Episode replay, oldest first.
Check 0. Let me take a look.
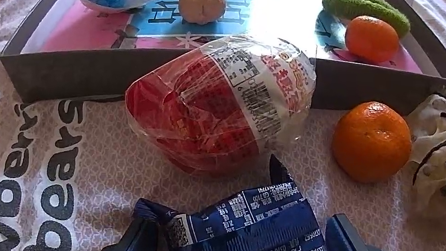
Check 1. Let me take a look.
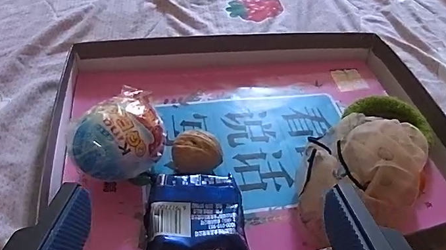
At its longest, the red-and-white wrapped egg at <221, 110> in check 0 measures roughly 70 millimetres.
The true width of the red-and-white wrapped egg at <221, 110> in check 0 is 46 millimetres.
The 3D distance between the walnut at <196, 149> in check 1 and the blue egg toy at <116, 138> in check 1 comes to 55 millimetres.
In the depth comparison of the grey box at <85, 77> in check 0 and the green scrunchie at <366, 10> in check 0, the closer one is the grey box.
